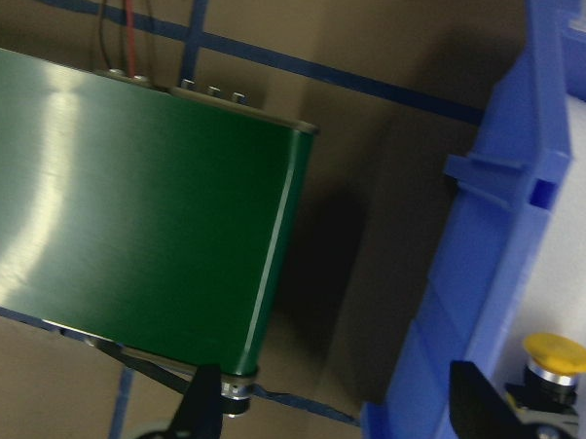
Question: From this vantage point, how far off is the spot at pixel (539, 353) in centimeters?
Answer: 26.9 cm

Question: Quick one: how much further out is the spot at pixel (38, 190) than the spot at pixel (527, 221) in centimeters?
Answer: 9.3 cm

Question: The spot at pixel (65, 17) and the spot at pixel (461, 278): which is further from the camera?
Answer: the spot at pixel (65, 17)

